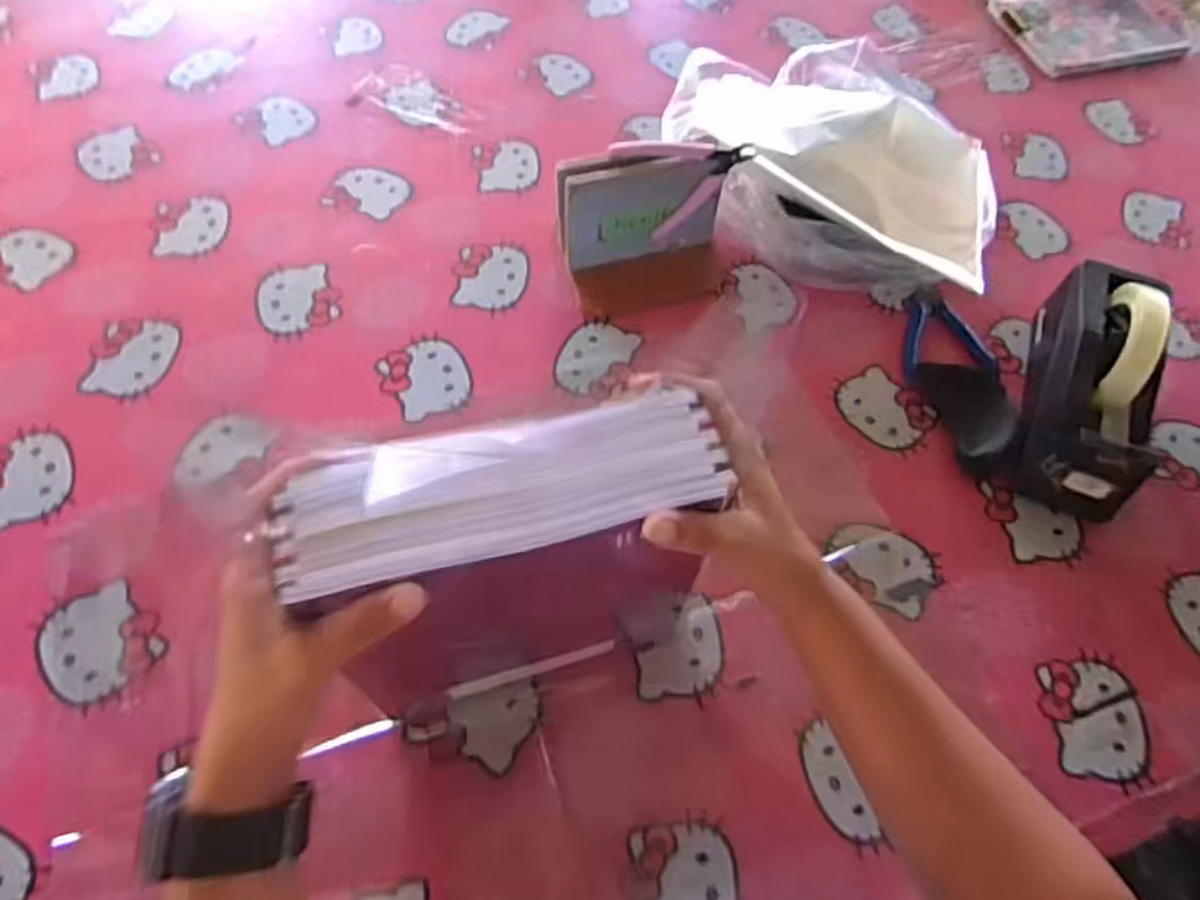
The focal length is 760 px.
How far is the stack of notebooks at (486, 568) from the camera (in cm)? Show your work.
Endpoints: (280, 603), (727, 456)
Physical size ≈ 28.0 cm
Apparent size = √((727 − 280)² + (603 − 456)²) = 471 px
Depth = focal length × physical size / apparent size = 760 × 28.0 / 471 = 45.2 cm
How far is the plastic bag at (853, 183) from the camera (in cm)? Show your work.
Endpoints: (663, 135), (969, 135)
Physical size ≈ 32.3 cm
Apparent size = 969 − 663 = 306 px
Depth = focal length × physical size / apparent size = 760 × 32.3 / 306 = 80.2 cm
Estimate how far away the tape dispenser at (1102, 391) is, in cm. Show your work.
Endpoints: (1102, 262), (1079, 519)
Physical size ≈ 21.4 cm
Apparent size = √((1102 − 1079)² + (519 − 262)²) = 258 px
Depth = focal length × physical size / apparent size = 760 × 21.4 / 258 = 63.0 cm
